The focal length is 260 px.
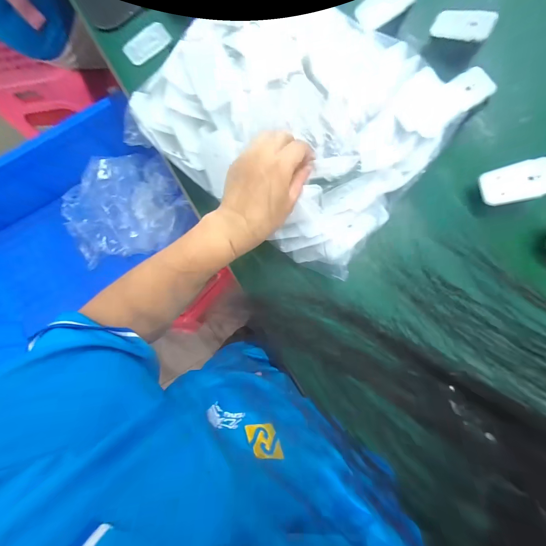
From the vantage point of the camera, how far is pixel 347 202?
12.33 inches

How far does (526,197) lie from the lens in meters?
0.304

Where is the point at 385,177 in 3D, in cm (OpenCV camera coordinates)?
(13.1, -11.1, 30.1)

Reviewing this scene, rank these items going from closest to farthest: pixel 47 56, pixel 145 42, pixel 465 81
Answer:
pixel 465 81
pixel 145 42
pixel 47 56

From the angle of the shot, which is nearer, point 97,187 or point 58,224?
point 97,187

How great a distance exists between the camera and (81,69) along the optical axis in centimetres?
66.7

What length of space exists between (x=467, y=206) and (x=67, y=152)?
0.786 m

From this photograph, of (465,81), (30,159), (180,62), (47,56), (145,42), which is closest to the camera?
(180,62)

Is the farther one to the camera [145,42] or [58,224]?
[58,224]

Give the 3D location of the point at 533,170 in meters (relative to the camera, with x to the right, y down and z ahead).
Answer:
(0.300, -0.118, 0.299)

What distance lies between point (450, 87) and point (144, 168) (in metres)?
0.524

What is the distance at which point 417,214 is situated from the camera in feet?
1.134

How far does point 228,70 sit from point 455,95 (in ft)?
0.881

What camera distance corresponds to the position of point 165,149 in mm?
312

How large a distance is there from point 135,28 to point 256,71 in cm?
26.8

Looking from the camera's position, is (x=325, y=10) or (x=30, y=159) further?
(x=30, y=159)

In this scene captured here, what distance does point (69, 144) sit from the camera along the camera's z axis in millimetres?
584

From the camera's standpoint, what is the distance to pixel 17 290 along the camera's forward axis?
1.981 feet

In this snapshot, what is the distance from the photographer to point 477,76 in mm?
313

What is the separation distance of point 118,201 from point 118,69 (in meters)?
0.271

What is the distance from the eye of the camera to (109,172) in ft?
1.814

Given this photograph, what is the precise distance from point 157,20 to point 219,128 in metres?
0.265

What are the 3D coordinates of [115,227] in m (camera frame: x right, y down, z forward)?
(-0.348, -0.101, 0.571)
